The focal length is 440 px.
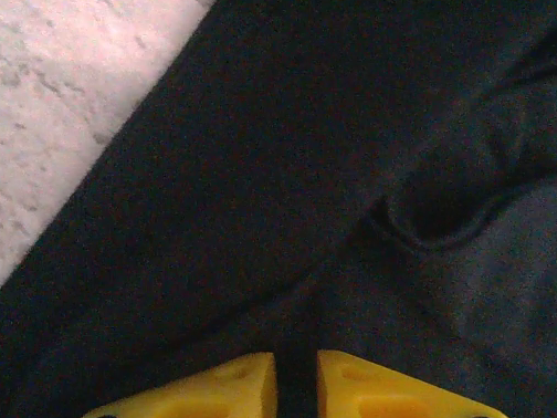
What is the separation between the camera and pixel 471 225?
108mm

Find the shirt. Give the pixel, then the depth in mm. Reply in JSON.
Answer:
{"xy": [293, 145], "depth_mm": 86}

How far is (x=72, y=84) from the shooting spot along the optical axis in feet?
0.230

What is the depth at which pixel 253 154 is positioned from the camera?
84 mm

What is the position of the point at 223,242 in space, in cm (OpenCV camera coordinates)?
(-1.0, 0.6, 8.2)

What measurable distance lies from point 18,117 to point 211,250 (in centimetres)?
3.8

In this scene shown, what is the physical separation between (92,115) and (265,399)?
0.058 meters

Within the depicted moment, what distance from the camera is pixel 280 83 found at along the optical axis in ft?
0.276

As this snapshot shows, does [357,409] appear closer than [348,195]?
Yes

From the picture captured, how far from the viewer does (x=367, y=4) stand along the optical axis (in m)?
0.087

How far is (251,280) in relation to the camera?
0.280ft

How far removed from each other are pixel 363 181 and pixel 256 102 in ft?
0.091

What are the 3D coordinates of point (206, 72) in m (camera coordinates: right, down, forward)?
(-0.013, -0.025, 0.078)

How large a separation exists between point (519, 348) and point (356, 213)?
74mm

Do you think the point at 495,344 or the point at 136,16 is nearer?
the point at 136,16

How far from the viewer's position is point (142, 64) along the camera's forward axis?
7.4cm

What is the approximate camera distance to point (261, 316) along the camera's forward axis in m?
0.088

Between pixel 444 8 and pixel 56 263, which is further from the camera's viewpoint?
pixel 444 8
